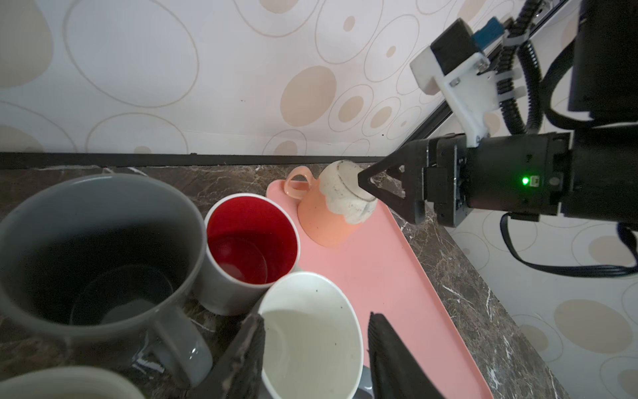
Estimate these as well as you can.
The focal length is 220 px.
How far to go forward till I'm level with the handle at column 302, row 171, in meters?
0.238
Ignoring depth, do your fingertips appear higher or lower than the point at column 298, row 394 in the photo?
Higher.
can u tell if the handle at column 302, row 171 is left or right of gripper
left
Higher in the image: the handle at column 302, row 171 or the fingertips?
The handle at column 302, row 171.
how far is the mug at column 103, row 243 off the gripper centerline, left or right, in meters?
0.144 left
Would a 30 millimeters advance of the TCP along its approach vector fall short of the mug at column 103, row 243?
Yes.
